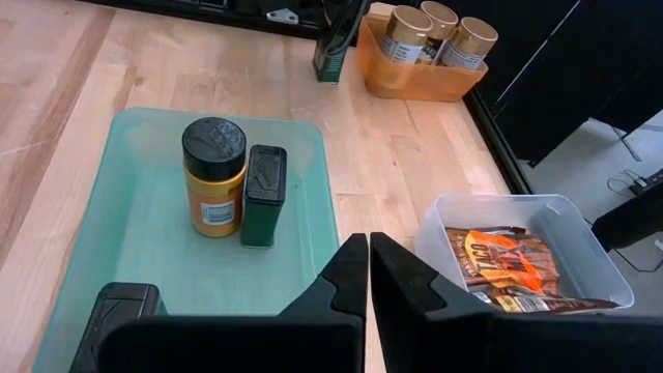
A grasp on the black lid at 212,136 requires a jaw opening of about 41mm.
To fit around the dark lid at 267,159, the fingers should spread 29mm.
The camera sees the dark lid at 267,159 at a depth of 279mm.
